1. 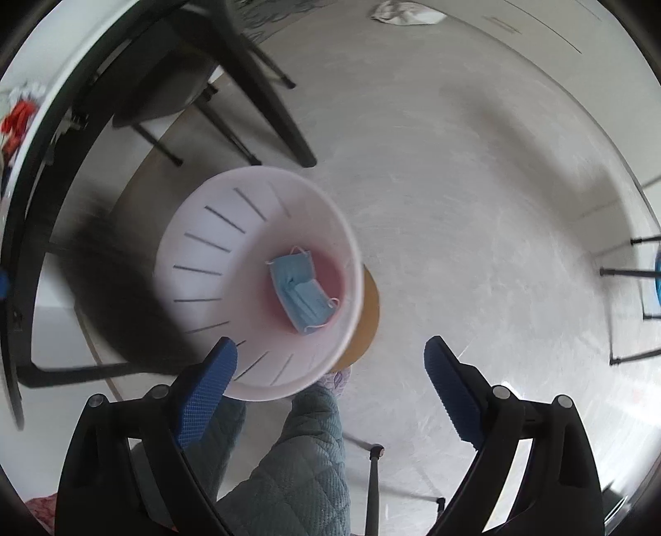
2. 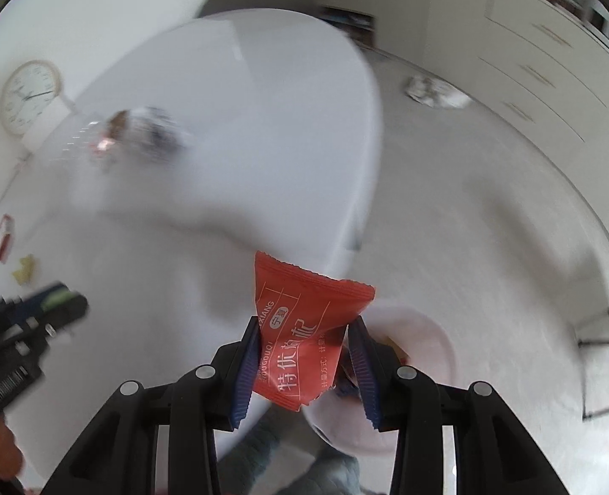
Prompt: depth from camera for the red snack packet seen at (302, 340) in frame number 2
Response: 10.1 cm.

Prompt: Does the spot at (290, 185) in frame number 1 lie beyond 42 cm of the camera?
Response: Nope.

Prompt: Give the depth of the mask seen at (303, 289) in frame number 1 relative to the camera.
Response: 44.1 cm.

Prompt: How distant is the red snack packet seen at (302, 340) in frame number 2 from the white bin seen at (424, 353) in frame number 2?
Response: 41.8 cm.

